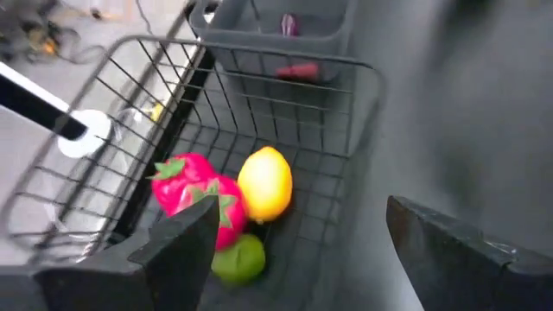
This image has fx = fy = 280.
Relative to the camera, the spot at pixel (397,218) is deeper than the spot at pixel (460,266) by 1.2 in.
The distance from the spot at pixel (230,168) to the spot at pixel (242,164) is 0.6 in.
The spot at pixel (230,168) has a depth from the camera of 13.7 in.
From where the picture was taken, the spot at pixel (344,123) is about 13.4 in away.
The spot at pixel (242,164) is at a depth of 13.6 in.
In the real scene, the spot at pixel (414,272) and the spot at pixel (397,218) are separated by 0.7 in, point to point.
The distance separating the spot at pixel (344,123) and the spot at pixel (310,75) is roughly 3.1 in.
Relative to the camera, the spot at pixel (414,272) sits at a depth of 3.5 in.
